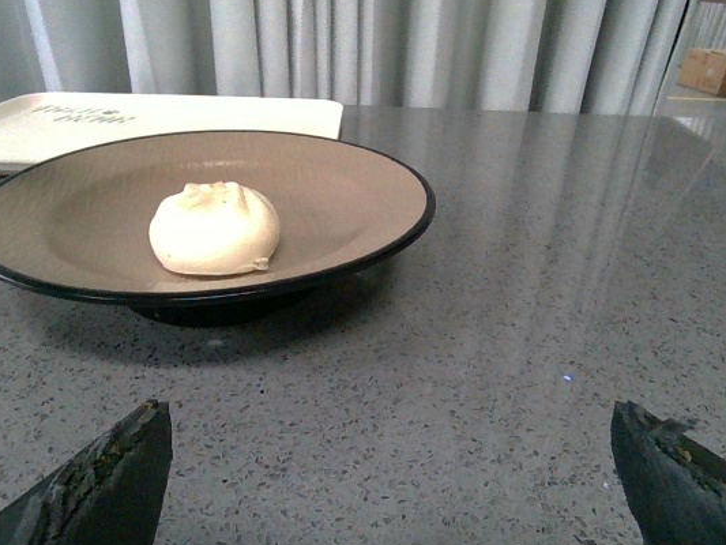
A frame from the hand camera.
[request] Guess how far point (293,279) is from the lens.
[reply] Depth: 188 millimeters.
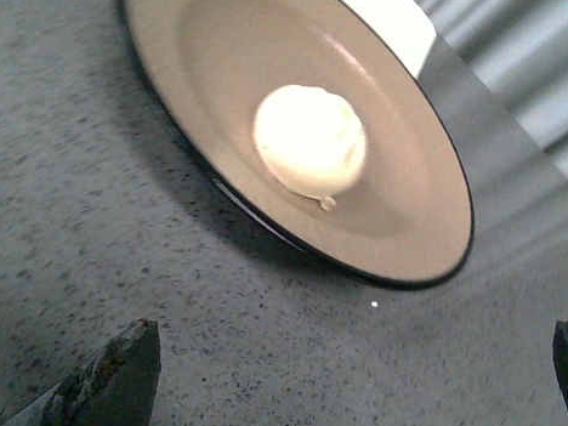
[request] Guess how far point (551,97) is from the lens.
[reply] Depth: 649 millimeters.
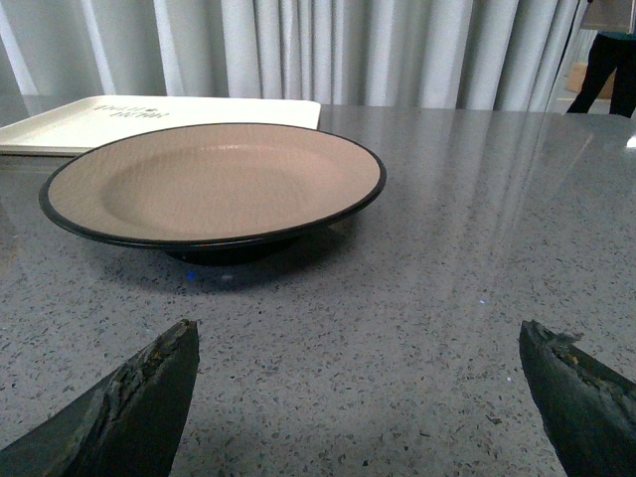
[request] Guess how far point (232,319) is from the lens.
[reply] Depth: 211 millimeters.
